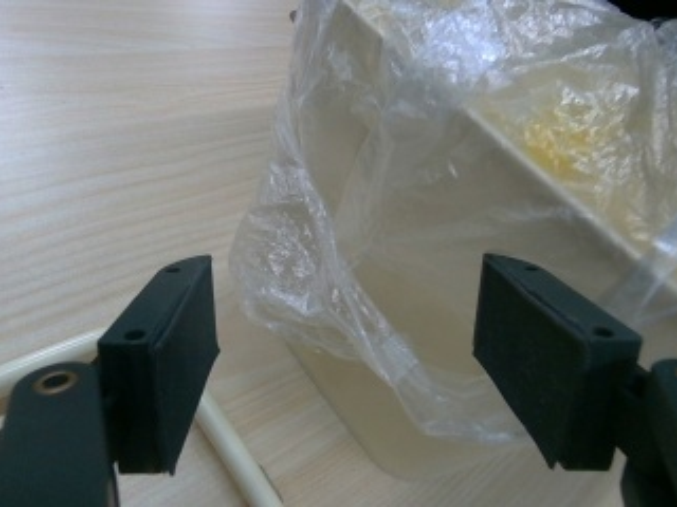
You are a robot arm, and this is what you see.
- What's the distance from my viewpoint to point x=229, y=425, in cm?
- 17.9 cm.
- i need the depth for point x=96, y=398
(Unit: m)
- 0.060 m.
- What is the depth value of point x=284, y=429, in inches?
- 7.6 in.
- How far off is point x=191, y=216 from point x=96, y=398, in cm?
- 19.4 cm.
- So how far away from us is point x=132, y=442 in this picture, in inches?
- 2.7 in.
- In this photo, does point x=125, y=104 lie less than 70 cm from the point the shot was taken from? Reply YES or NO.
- YES.
